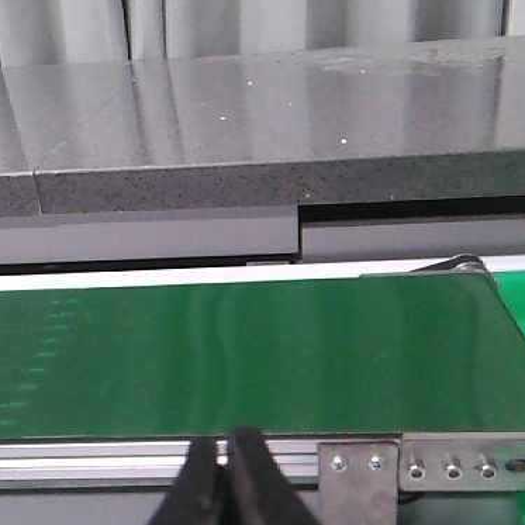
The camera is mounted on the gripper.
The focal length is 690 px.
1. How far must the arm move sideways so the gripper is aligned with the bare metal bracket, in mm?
Right: 55 millimeters
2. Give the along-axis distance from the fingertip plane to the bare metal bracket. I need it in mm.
Around 155 millimeters
